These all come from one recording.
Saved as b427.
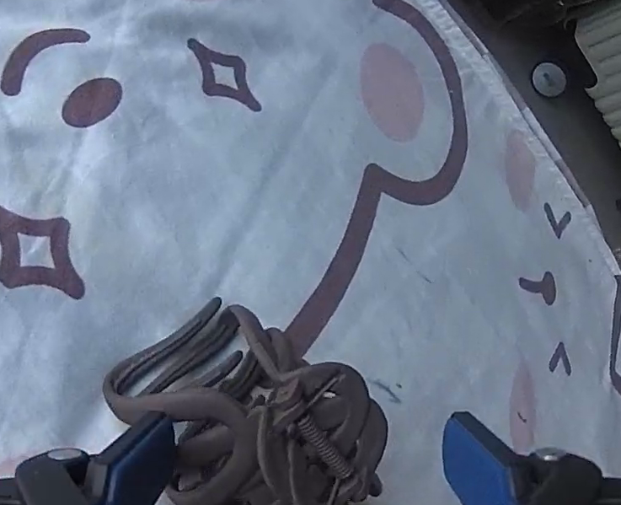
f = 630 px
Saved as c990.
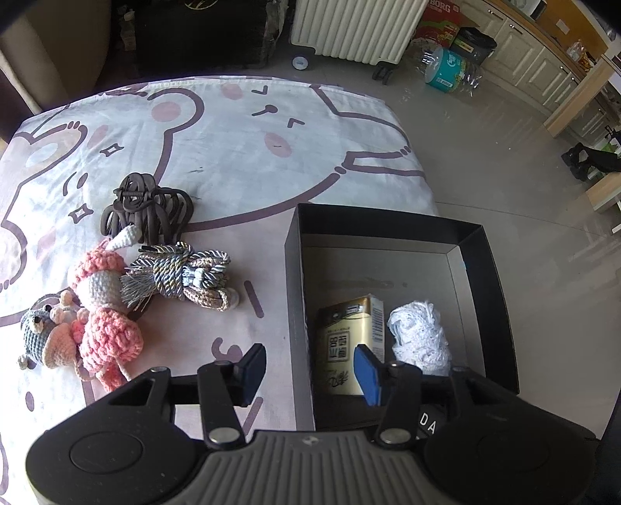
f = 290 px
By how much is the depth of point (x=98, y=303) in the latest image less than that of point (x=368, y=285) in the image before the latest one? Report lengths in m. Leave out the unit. 0.070
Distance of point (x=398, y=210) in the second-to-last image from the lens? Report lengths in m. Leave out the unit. 0.276
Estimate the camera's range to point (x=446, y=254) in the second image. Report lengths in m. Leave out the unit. 0.314
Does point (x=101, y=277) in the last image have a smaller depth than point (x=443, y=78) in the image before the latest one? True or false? true
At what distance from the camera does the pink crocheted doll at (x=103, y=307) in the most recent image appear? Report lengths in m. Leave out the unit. 0.184
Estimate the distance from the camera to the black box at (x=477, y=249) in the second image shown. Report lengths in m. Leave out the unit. 0.261
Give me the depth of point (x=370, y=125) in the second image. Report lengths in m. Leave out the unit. 0.377
